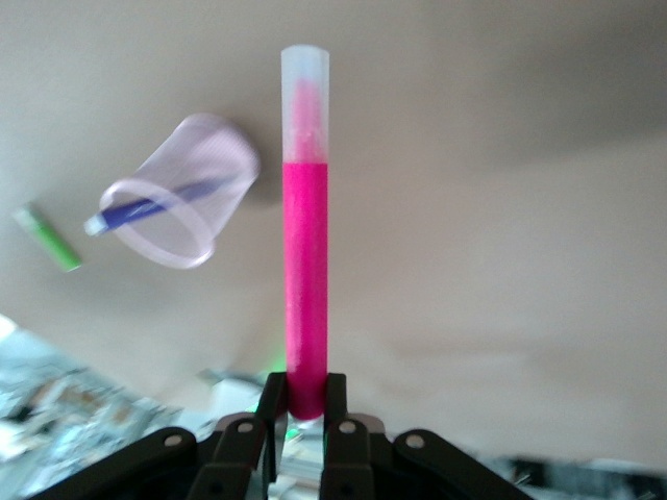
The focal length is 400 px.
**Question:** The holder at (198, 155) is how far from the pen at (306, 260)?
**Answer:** Estimated: 8.7 in.

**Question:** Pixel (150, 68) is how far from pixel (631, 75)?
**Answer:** Estimated: 12.8 in.

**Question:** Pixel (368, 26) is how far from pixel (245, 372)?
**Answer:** Estimated: 26.9 in.

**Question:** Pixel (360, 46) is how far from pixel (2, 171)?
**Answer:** Estimated: 19.4 in.

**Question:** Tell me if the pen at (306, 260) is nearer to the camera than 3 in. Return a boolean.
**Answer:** False

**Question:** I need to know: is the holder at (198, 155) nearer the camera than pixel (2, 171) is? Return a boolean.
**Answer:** True

